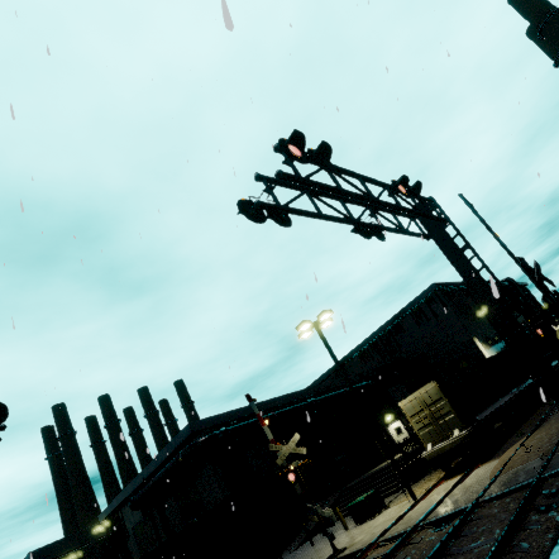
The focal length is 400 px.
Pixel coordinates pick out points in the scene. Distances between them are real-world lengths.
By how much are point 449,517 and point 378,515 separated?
8.48 meters

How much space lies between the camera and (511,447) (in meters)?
16.4

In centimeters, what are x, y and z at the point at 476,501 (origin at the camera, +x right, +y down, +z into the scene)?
(583, 655, 1087)

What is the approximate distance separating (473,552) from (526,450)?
716 centimetres

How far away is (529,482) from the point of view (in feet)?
32.5

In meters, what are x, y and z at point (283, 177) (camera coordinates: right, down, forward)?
(0.15, -1.90, 7.94)

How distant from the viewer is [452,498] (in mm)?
13239

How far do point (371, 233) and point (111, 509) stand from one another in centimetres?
4013

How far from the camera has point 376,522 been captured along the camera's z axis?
1717 centimetres

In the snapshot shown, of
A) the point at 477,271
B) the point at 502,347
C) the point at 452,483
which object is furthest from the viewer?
the point at 502,347

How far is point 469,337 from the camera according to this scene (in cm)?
4382

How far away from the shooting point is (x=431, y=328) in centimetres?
4770

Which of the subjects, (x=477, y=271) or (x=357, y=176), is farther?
(x=477, y=271)

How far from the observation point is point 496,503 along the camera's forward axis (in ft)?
33.6

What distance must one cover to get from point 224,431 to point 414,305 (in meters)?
29.2

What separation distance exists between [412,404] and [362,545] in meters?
7.39

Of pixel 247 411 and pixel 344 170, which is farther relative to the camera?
pixel 247 411

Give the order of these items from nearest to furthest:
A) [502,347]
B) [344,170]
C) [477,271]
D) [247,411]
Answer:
1. [344,170]
2. [477,271]
3. [247,411]
4. [502,347]

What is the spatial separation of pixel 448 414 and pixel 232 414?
59.9 ft

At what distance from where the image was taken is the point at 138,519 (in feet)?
123

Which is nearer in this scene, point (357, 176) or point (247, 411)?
point (357, 176)

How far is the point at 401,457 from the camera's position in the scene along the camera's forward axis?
26.5 metres

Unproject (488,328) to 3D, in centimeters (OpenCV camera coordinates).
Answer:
(2757, 642, 4996)
